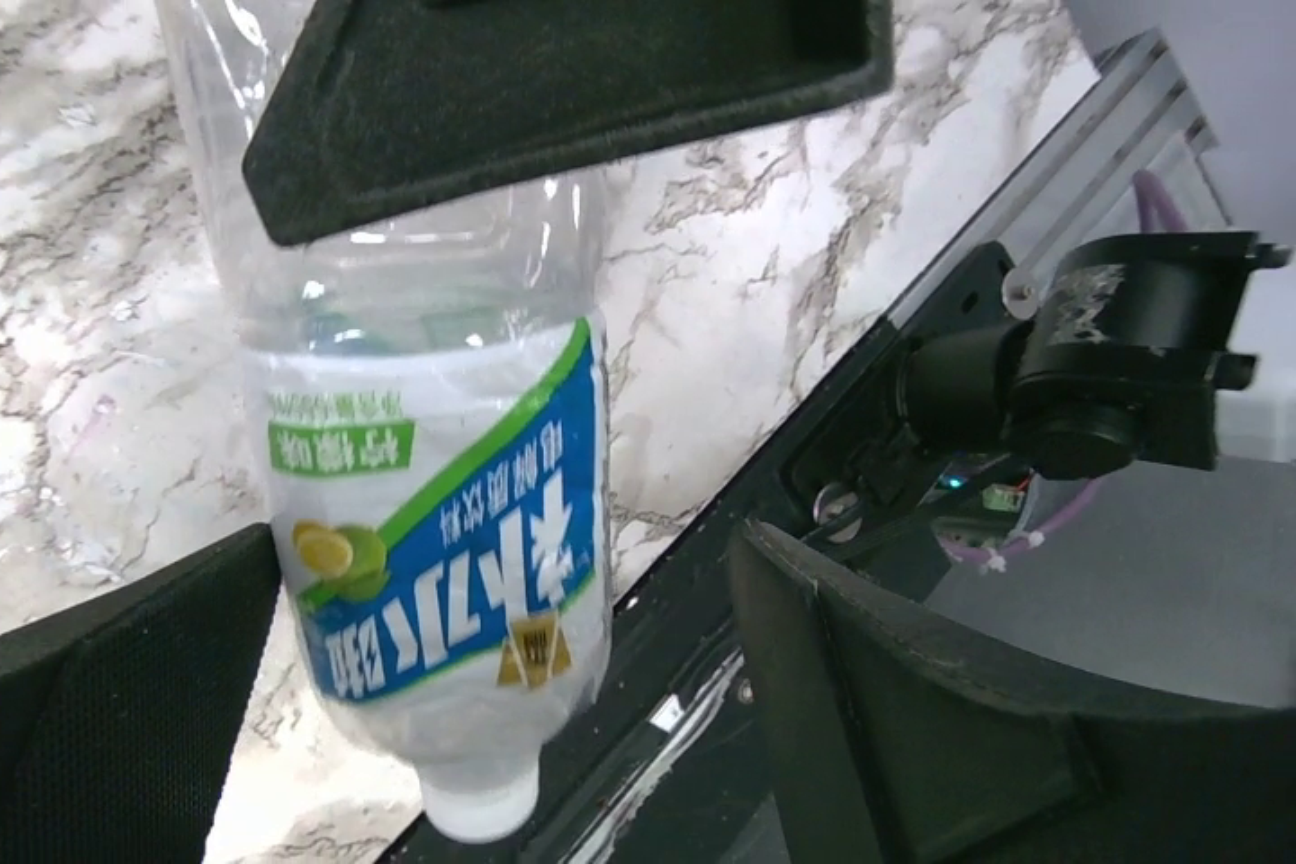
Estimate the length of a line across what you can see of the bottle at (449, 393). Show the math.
True span: about 5.8 cm
Edge pixels: (250, 437), (602, 360)
Span in the image = sqrt((602 - 250)^2 + (437 - 360)^2) = 360 px
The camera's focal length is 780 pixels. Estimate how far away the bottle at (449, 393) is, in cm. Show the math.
Depth = focal length * true span / span in the image = 780 * 5.8 / 360 = 12.6 cm
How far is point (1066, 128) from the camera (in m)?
0.470
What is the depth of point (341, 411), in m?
0.116
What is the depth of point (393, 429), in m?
0.117
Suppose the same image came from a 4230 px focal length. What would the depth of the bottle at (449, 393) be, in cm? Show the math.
Depth = focal length * true span / span in the image = 4230 * 5.8 / 360 = 68.2 cm
